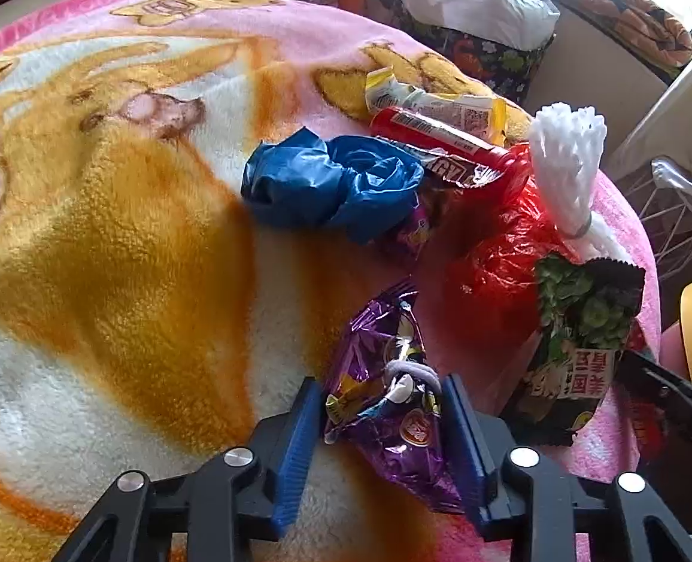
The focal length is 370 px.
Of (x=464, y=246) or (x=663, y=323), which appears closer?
(x=464, y=246)

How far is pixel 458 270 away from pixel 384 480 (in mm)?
85

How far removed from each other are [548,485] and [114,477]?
0.393 ft

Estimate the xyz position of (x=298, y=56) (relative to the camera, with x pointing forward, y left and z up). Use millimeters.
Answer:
(265, 43, 187)

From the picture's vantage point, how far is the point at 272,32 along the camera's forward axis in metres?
0.296

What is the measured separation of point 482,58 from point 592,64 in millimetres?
543

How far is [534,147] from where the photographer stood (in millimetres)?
134

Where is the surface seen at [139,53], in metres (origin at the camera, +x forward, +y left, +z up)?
(0.234, 0.180, 0.195)

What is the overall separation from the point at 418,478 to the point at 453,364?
5.5cm

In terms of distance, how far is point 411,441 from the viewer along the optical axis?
9.8 cm

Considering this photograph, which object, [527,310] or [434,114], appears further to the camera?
[434,114]

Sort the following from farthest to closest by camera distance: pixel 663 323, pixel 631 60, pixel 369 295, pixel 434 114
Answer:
pixel 663 323, pixel 631 60, pixel 434 114, pixel 369 295

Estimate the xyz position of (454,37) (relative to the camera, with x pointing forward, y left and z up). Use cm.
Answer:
(87.4, -29.7, 72.0)

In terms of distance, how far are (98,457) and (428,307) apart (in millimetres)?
137

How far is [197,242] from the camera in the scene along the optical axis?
5.17 inches

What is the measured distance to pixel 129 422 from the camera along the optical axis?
0.319 ft

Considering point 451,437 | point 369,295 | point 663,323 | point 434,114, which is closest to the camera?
point 451,437

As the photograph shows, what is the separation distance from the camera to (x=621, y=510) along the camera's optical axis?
0.047 meters

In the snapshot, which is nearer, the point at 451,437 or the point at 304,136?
the point at 451,437

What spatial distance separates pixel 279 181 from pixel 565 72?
1.483 m

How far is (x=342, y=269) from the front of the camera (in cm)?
14.7

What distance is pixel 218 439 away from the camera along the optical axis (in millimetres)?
100

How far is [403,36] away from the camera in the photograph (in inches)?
13.48
